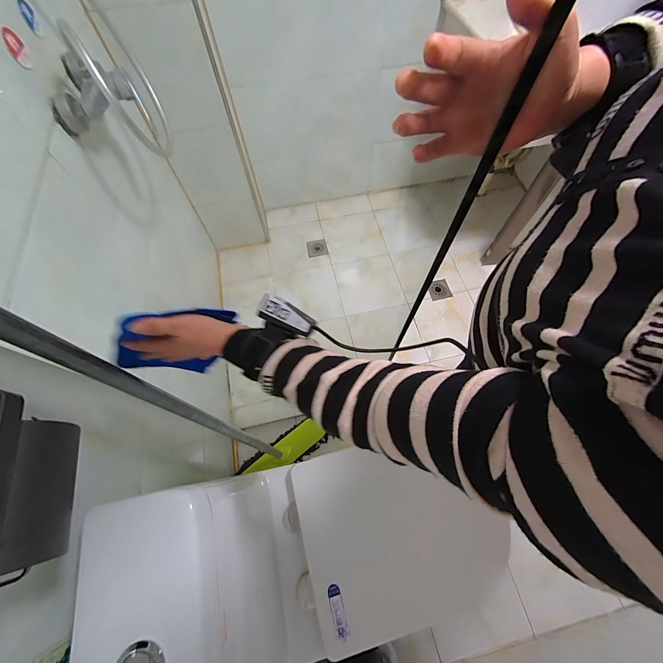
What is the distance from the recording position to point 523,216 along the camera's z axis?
1303 millimetres

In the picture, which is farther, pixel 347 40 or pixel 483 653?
pixel 347 40

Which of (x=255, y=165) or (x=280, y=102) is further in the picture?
(x=255, y=165)

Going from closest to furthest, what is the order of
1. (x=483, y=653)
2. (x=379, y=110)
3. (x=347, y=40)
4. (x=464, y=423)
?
1. (x=464, y=423)
2. (x=483, y=653)
3. (x=347, y=40)
4. (x=379, y=110)

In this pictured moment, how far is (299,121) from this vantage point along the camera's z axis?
1.30 m

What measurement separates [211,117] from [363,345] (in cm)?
99.5

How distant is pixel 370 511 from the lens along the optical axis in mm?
677

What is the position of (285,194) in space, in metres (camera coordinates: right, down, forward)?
(-0.244, -0.728, 1.581)

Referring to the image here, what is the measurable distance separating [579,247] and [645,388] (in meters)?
0.12

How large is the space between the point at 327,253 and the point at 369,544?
4.140 ft

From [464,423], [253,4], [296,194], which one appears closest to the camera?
[464,423]

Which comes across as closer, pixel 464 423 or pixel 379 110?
pixel 464 423

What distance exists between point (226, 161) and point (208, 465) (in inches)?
47.65

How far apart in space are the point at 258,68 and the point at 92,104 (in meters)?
0.78

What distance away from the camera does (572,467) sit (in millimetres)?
124

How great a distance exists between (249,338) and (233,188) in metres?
1.22

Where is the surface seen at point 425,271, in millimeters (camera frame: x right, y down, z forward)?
(483, -308, 1509)

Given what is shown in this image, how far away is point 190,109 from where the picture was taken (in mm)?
1000

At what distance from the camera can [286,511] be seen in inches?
27.35

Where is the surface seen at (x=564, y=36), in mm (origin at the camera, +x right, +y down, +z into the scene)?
(151, -192, 190)

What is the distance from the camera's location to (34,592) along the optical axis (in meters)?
0.35

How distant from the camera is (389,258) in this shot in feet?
5.09

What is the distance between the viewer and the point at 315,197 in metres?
1.67
